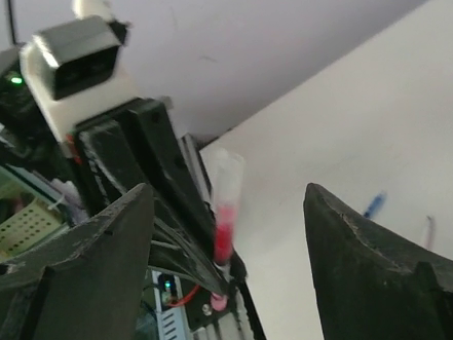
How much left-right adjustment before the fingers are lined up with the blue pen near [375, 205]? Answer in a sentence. The left/right gap between the gripper fingers and the blue pen near [375, 205] measures 18 centimetres right.
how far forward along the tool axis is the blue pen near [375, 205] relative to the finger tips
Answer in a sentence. The approach-axis offset between the TCP and the blue pen near [375, 205] is 17 centimetres.
